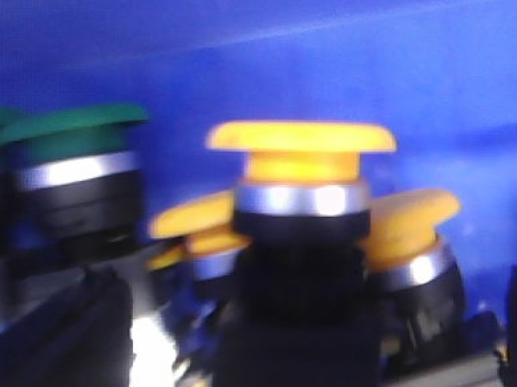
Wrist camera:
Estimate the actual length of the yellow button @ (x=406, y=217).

Best guess, 2.2 cm.

